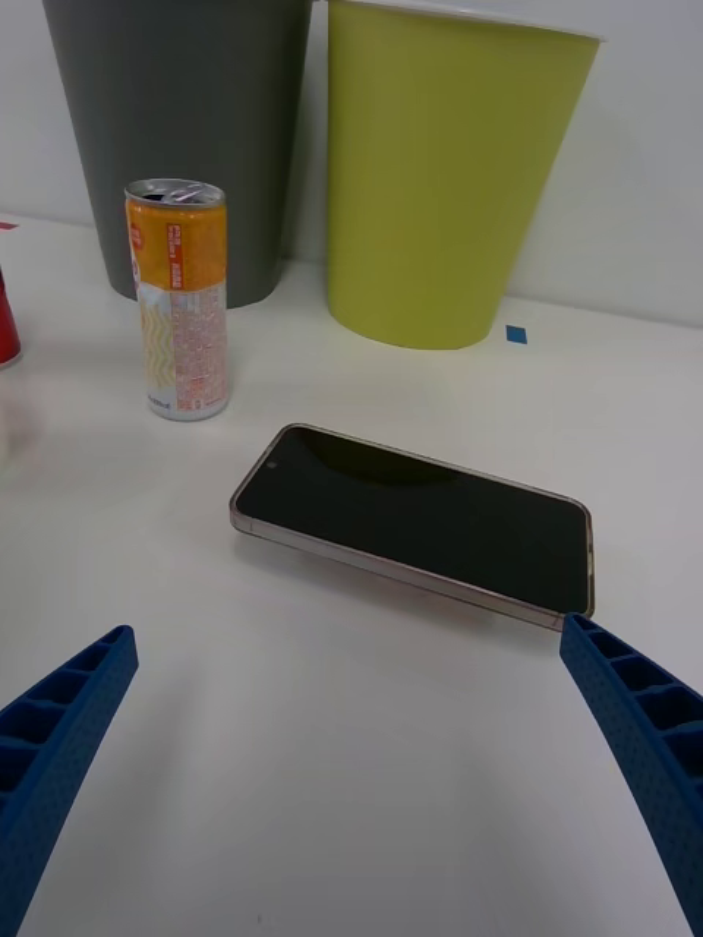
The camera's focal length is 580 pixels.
(1) Guess the length of the orange can near (x=180, y=300). In m, please. Reply in plain English.
Solution: Maybe 0.139 meters.
(2) The orange can near (x=180, y=300) is how far from the camera? In m, please. Reply in plain English.
Solution: Roughly 0.316 meters from the viewpoint.
(3) Grasp planning: width of the orange can near (x=180, y=300)? In m, please. Reply in plain English.
Solution: It measures about 0.049 meters.
(4) The phone near (x=418, y=516) is how far from the camera? In m, please. Reply in plain English.
Solution: The depth is 0.267 meters.
